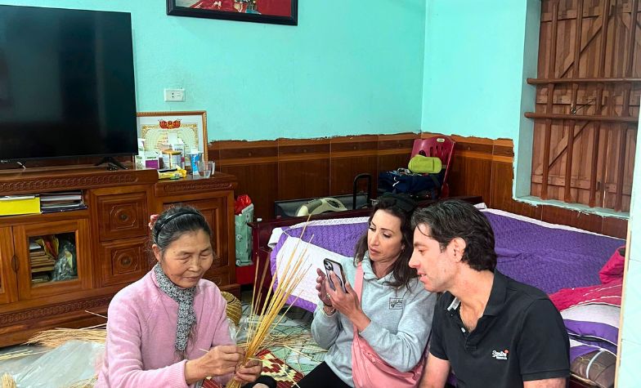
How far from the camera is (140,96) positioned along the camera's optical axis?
12.9 ft

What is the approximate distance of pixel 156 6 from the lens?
3.90m

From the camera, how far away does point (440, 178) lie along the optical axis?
15.7 ft

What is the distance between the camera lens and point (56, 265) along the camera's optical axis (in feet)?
11.3

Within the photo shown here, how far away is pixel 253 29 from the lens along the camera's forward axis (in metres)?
4.30

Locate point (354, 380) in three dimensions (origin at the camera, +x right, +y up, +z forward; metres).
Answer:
(0.12, -0.66, 2.12)

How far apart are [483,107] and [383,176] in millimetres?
940

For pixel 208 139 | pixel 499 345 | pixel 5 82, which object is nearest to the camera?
pixel 499 345

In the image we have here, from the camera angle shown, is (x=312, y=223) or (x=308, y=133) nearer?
(x=312, y=223)

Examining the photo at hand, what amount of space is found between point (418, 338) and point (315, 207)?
7.80 feet

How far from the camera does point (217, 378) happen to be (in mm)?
1897

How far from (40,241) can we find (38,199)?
262 millimetres

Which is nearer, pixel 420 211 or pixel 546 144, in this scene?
pixel 420 211

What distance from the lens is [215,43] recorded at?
416cm

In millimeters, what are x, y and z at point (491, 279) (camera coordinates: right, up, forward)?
(471, -236, 1655)

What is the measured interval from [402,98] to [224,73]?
1.63 m

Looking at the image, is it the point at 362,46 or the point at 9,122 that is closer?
the point at 9,122

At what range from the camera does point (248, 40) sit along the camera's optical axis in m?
4.29

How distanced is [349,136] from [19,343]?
2771 mm

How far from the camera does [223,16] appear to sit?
163 inches

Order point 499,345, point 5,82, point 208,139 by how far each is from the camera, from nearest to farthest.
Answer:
point 499,345, point 5,82, point 208,139

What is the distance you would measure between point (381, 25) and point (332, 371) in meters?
3.37

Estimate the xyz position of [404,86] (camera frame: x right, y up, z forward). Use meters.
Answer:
(0.71, 0.91, 5.10)
